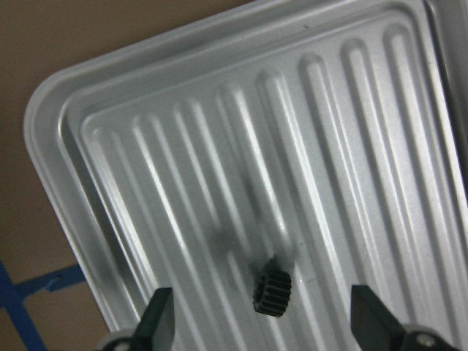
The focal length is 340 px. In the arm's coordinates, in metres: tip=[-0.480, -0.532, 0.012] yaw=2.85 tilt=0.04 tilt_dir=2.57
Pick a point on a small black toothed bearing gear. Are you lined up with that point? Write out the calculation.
Small black toothed bearing gear: pixel (272, 294)
Spot straight below the gripper: (260, 297)
Error right in the picture ≈ 0.006 m
Error up in the picture ≈ 0.002 m
Picture right, in the arm's axes = (cos(yaw), sin(yaw)) = (cos(2.85), sin(2.85)) = (-0.958, 0.287)
Picture up, in the arm's axes = (-sin(yaw), cos(yaw)) = (-0.287, -0.958)
Move = error right * picture right + error up * picture up = 0.006 * (-0.958, 0.287) + 0.002 * (-0.287, -0.958) = (-0.006, 0.000) m
Target = tip + move = (-0.480, -0.532) + (-0.006, 0.000) = (-0.486, -0.532) m
Distance to move = sqrt((-0.006)^2 + 0.000^2) = 0.006 m
Lined up (within 0.02 m)? 0.006 < 0.02, so yes
